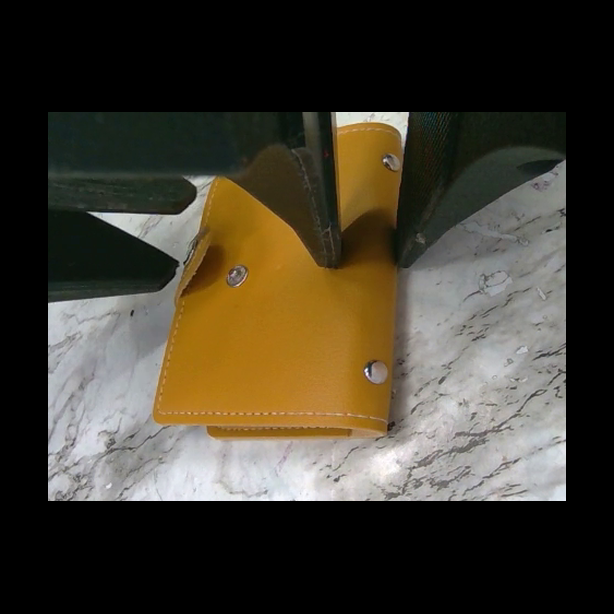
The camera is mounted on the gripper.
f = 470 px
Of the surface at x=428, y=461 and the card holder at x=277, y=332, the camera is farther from the card holder at x=277, y=332.
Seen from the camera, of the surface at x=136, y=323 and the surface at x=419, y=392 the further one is the surface at x=136, y=323.
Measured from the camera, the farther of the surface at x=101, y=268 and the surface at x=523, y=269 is the surface at x=101, y=268.
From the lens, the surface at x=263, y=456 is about 153 mm away.
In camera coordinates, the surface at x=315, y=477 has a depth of 138 mm.
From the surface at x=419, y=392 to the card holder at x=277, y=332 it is 46 mm.
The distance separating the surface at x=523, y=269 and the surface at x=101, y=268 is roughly 141 mm.
